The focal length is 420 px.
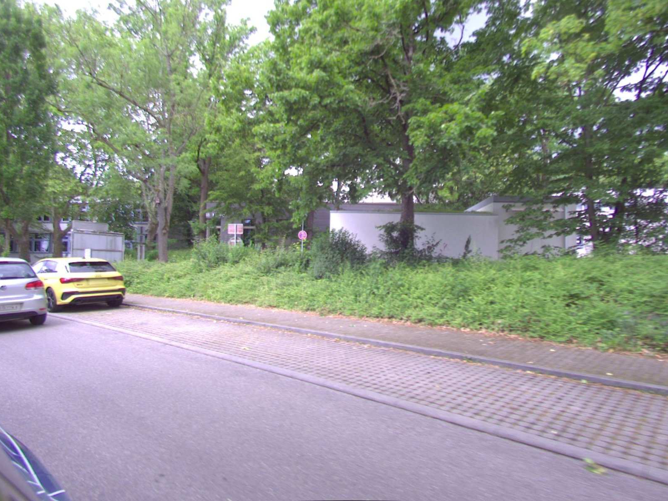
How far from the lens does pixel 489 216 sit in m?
15.7

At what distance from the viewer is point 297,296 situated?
36.2 feet

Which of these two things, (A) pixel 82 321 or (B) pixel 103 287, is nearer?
(A) pixel 82 321

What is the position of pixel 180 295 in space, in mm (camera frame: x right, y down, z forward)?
(-5081, 1458, 14129)

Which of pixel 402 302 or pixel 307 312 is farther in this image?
pixel 307 312

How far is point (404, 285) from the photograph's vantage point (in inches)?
374

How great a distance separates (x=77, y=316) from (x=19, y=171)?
891cm

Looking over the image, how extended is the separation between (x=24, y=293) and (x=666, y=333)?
10851 millimetres

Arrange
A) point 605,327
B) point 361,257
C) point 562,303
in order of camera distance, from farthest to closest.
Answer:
point 361,257
point 562,303
point 605,327

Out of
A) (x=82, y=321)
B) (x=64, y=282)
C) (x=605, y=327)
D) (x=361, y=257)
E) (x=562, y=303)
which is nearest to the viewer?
(x=605, y=327)

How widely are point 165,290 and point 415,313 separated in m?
9.89

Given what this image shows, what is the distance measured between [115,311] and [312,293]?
5.32 metres

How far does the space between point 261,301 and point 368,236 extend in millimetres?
5767

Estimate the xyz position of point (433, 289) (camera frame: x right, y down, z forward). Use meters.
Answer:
(2.16, 0.80, 8.87)

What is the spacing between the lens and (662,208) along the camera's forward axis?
10.6m

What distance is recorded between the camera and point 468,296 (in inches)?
326

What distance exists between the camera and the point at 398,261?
12.5 m

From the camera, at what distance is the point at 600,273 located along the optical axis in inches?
298

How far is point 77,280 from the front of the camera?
11.1 meters

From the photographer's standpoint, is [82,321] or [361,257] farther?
[361,257]

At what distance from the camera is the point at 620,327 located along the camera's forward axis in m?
6.18

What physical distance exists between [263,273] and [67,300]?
200 inches

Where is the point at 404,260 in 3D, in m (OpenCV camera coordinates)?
(2.07, 0.29, 12.08)
